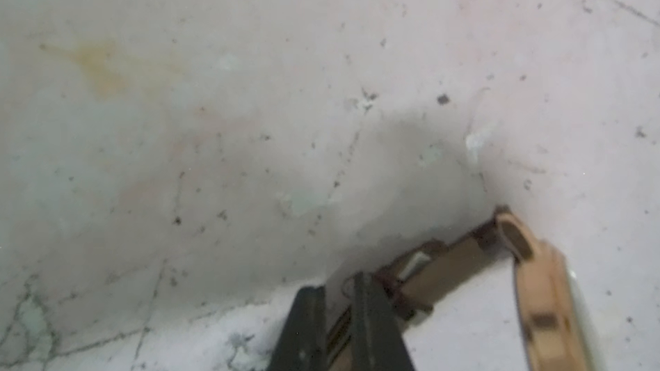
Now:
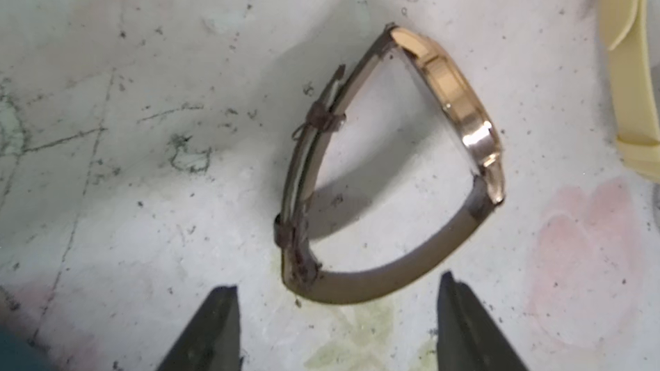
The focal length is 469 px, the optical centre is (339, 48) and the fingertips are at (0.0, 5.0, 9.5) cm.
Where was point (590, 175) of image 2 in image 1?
out of view
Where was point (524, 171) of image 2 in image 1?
[648, 363]
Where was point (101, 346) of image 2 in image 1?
out of view
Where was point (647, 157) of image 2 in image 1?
out of view
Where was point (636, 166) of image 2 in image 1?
out of view
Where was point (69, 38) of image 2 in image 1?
[111, 227]
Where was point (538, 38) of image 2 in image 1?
out of view
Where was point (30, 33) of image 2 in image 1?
[63, 222]
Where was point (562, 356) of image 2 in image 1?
out of view
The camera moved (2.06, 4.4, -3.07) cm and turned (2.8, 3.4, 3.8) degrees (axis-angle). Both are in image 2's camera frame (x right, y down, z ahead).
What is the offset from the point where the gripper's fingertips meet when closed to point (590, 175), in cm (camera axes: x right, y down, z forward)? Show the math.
In image 1: out of view, so can't triangulate
Depth ≈ 17.3 cm
Right of the camera ≈ 9.3 cm
Down from the camera ≈ 4.4 cm
From the fingertips = (right, down, depth) - fingertips = (9.3, 4.4, 17.3) - (0.0, 5.0, 9.5) = (9.3, -0.6, 7.8) cm
Is that point where the fingertips would close? no
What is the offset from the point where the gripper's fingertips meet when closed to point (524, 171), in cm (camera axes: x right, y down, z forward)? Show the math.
In image 1: (648, 363)
Lens distortion: small
Corrected for the turn = (648, 363) rotated by (-2.8, -3.4, -3.8) degrees = (639, 364)
Shift in y = 364 - 171 = 193 px
Pixels from centre = 364 - 48 = 316 px
Depth = (focal length · move down - pixels from centre · move ahead) / shift = (469 · 4.4 - 316 · (-3.07)) / 193 = (2063.6 - (-970.12)) / 193 = 3033.72 / 193 = 15.7 cm
Right of the camera ≈ 6.2 cm
Down from the camera ≈ 3.9 cm
From the fingertips = (right, down, depth) - fingertips = (6.2, 3.9, 15.7) - (0.0, 5.0, 9.5) = (6.2, -1.1, 6.2) cm
Is that point where the fingertips would close? no
